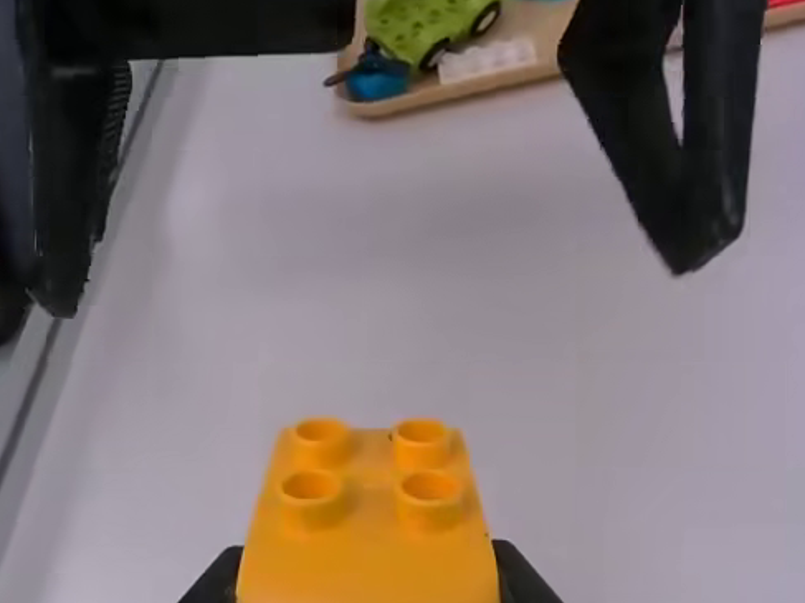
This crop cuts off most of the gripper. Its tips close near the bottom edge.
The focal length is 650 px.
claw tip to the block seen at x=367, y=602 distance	2.2 cm
